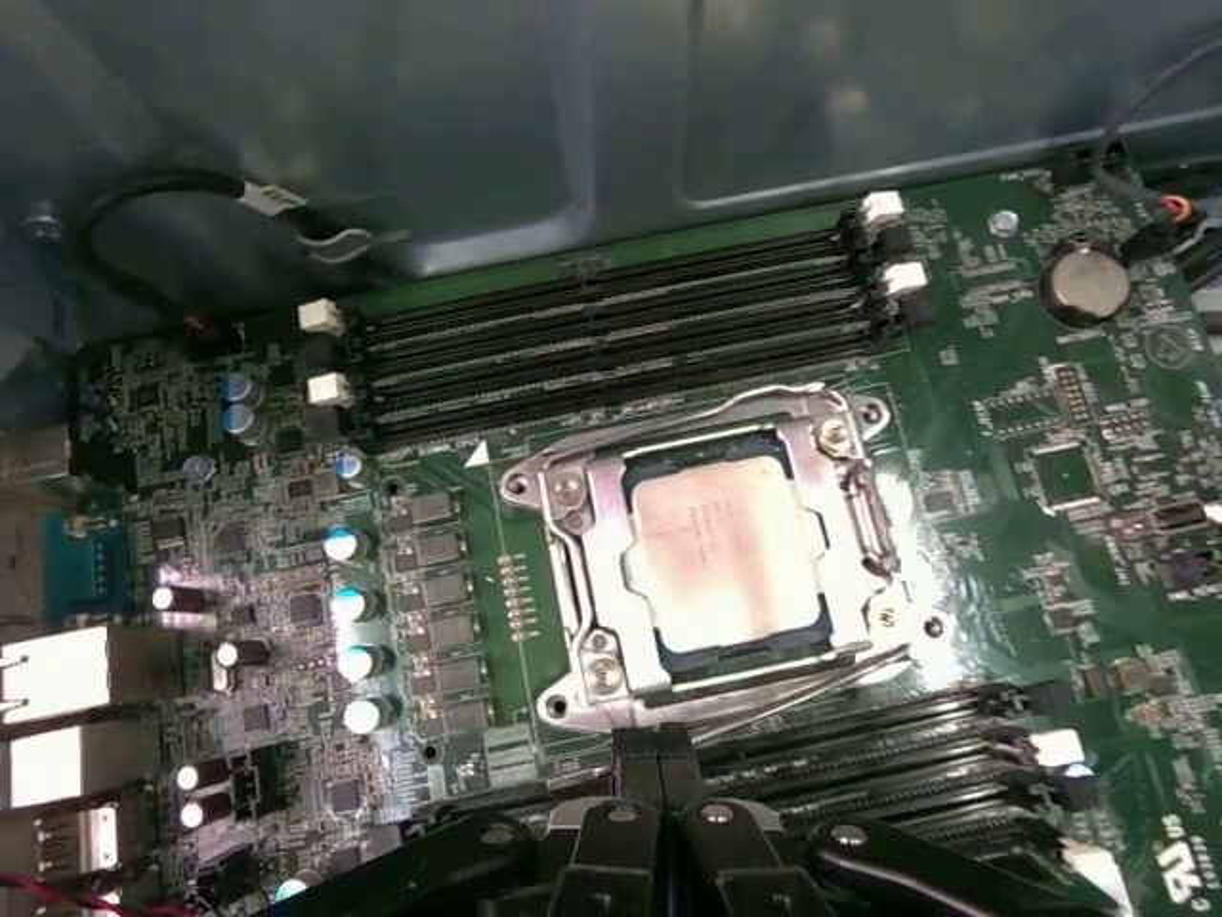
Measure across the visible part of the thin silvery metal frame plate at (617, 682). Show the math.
Actual size ≈ 8.2 cm
Edge pixels: (556, 583), (886, 527)
Apparent size = √((886 - 556)² + (583 - 527)²) = 335 px
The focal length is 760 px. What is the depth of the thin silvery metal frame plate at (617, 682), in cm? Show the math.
Depth = focal length · actual size / apparent size = 760 · 8.2 / 335 = 18.6 cm
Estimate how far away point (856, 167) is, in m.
0.203
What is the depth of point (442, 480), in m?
0.196
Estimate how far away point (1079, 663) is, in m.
0.184
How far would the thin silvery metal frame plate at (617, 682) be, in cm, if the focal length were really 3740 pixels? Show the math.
Depth = focal length · actual size / apparent size = 3740 · 8.2 / 335 = 91.5 cm
